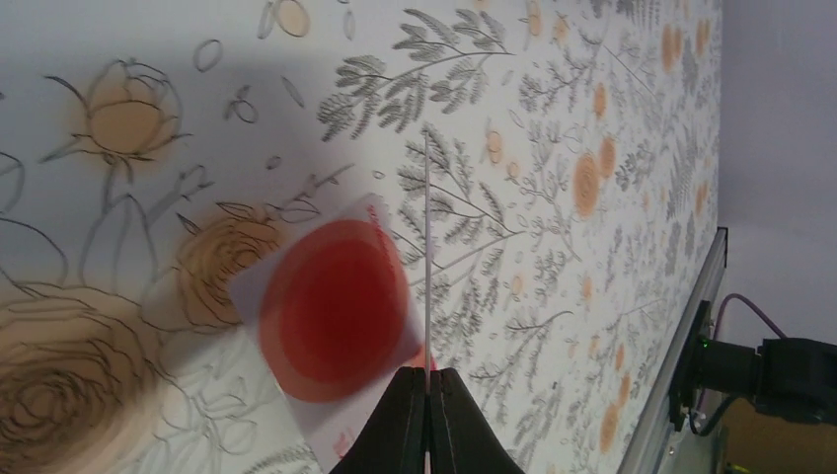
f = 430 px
Operator: Is the reddish credit card less than 2.1 centimeters away from the gripper tips or not? (Y/N)
Robot: N
